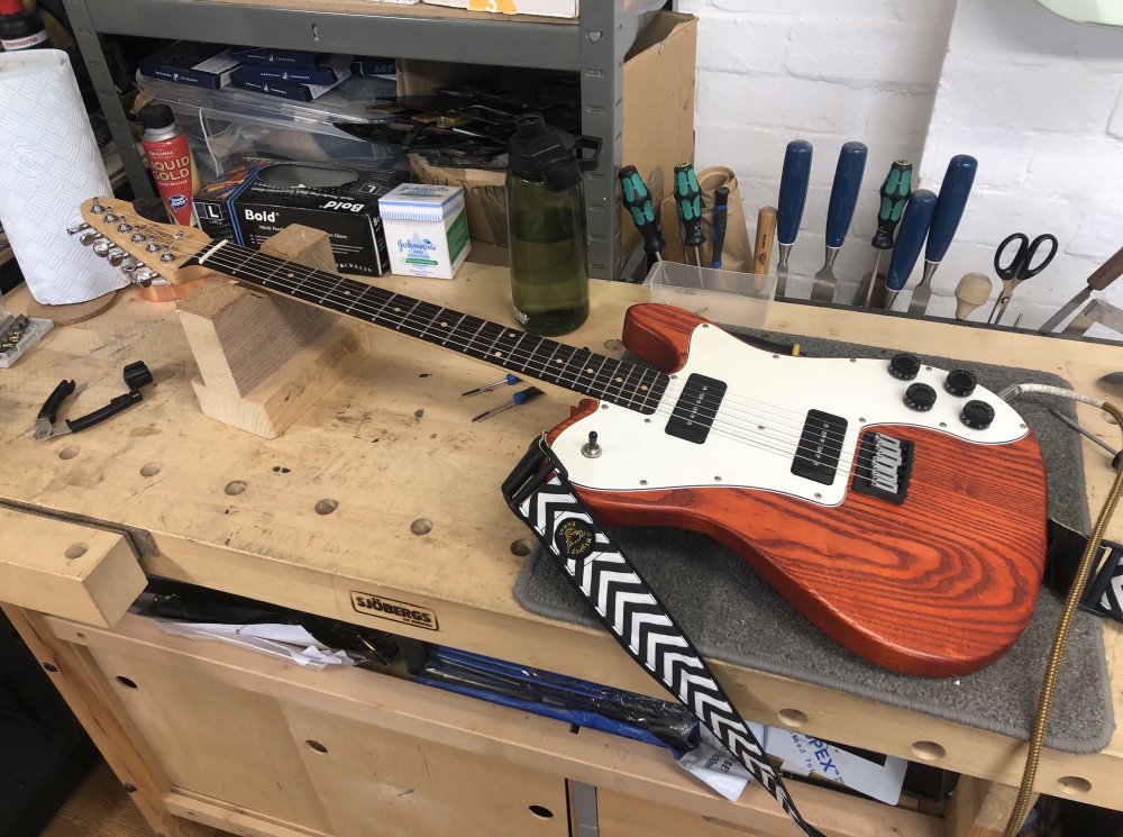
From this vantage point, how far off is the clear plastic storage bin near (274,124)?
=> 1404 mm
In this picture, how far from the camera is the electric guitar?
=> 959 mm
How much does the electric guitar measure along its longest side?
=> 905 mm
